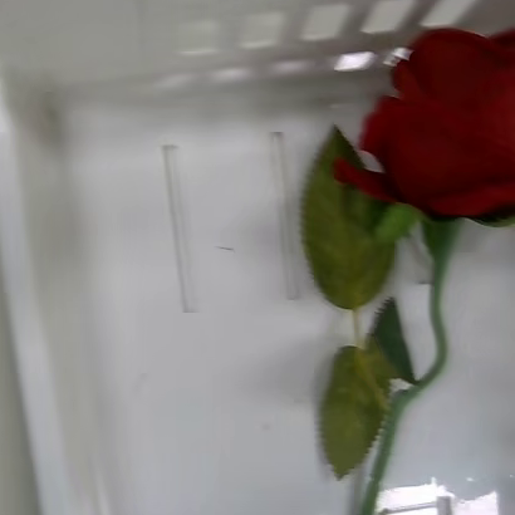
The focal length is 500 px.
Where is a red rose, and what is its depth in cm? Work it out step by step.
Position in the image: (451, 123)
Edge pixels: (424, 33), (424, 214)
Span in pixels = 214 − 33 = 181 px
Physical span ≈ 6.0 cm
Depth = focal length × physical span ÷ span in pixels = 500 × 6.0 ÷ 181 = 16.6 cm
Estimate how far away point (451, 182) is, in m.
0.160
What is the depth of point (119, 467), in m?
0.226
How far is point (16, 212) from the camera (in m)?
0.188
